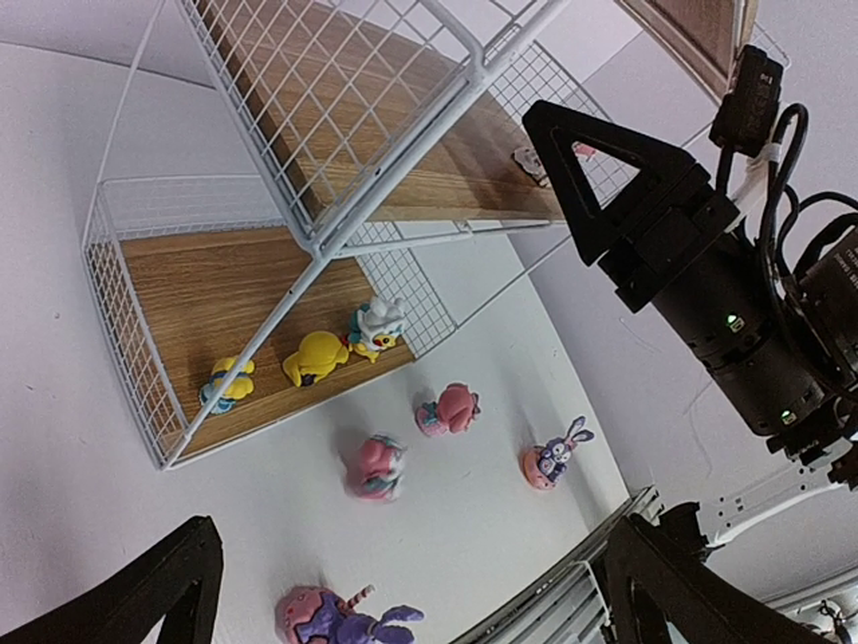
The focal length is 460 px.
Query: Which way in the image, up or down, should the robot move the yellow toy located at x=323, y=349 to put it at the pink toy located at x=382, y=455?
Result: Down.
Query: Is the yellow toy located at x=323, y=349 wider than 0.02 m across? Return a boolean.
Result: True
